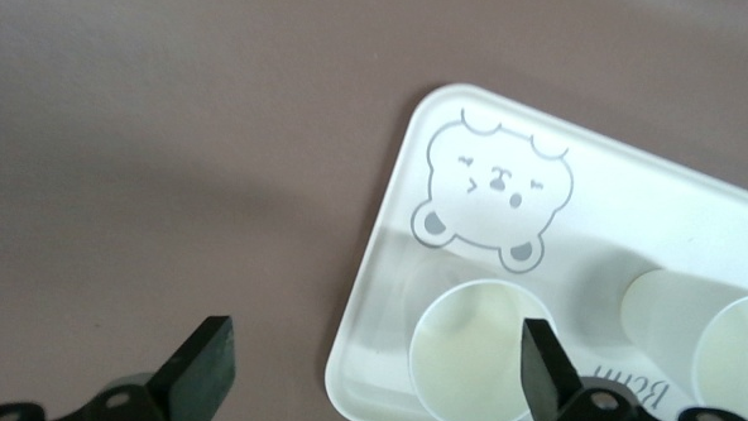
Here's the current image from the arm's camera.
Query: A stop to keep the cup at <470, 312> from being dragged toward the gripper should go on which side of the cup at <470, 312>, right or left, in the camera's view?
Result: left
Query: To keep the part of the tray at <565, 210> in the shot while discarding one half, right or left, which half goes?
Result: left
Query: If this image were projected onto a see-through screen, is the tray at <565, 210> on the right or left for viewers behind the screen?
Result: left
